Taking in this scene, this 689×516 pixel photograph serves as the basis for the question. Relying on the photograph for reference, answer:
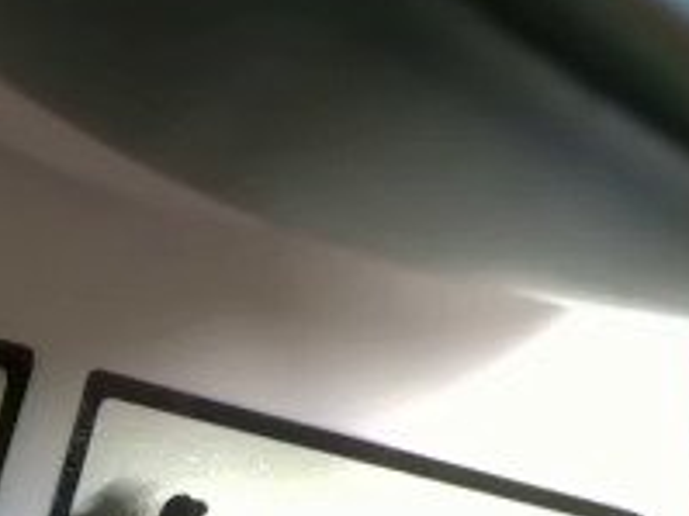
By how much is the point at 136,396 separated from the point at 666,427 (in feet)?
0.21

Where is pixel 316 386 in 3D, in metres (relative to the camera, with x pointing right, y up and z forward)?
(-0.003, -0.012, 0.111)

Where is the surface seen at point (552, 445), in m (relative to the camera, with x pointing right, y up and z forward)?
(0.021, -0.020, 0.126)

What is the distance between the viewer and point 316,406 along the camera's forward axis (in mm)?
111

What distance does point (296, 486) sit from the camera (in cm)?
11.0

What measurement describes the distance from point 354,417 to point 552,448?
0.03m

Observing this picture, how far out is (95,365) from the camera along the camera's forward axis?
0.10 meters

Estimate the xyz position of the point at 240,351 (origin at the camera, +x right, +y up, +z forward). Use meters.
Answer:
(-0.010, -0.009, 0.107)

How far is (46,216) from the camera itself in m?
0.10

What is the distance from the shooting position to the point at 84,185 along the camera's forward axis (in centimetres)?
10.0

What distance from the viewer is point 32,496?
0.10 meters

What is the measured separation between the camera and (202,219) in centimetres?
10.6

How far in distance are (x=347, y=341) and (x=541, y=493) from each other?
2.9 centimetres

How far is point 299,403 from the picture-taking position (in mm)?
110

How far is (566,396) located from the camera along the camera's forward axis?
127 millimetres

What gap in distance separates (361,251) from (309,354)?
12 mm
